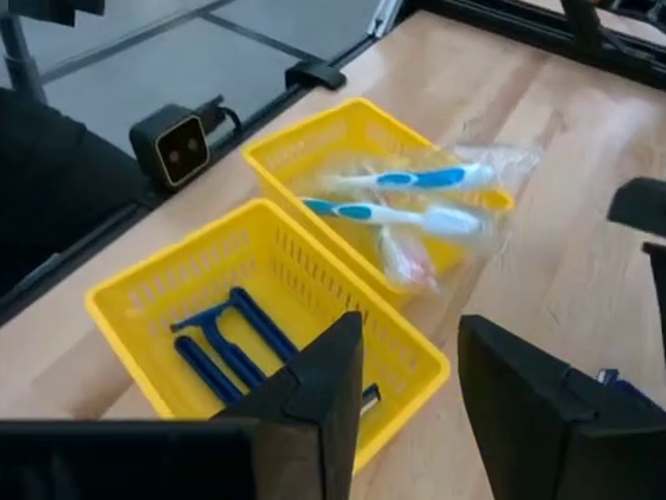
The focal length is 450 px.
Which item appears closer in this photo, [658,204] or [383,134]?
[658,204]

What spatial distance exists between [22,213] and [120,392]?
19.20 inches

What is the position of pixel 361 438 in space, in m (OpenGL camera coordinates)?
(0.015, -0.101, -0.238)

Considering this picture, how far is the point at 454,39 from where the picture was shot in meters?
0.54

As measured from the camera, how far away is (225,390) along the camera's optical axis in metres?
0.25

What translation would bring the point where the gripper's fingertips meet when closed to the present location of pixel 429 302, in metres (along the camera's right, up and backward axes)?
(0.047, -0.016, -0.193)

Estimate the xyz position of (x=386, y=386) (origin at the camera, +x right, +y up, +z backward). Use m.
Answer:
(0.031, -0.079, -0.257)

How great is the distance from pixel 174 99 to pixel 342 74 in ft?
5.21

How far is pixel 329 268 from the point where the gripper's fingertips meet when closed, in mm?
144

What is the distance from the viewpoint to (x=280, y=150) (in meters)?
0.33

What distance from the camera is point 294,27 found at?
2.30 meters

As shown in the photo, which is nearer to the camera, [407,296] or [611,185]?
[407,296]

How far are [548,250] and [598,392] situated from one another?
0.978ft

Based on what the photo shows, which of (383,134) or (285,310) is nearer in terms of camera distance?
(285,310)

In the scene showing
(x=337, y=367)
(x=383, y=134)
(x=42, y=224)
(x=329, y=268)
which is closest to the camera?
(x=337, y=367)

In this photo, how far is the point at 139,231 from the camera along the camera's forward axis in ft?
1.09

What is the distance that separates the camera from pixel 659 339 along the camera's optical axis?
0.29 metres

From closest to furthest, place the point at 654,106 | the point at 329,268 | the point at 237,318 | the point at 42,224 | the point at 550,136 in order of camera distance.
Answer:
the point at 329,268, the point at 237,318, the point at 550,136, the point at 654,106, the point at 42,224

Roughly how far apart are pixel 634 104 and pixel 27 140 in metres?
0.77

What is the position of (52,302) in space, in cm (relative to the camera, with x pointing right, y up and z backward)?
(-17.6, -3.3, -29.3)

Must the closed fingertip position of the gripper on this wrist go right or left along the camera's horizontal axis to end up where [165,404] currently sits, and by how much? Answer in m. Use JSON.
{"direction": "left", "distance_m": 0.090}

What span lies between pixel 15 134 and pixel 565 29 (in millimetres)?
739

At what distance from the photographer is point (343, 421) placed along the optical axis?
7.4 cm

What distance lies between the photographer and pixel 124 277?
9.26 inches

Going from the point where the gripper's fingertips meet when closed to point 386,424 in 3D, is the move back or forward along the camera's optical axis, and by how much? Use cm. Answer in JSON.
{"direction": "forward", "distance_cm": 9.0}

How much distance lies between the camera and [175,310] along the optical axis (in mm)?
270
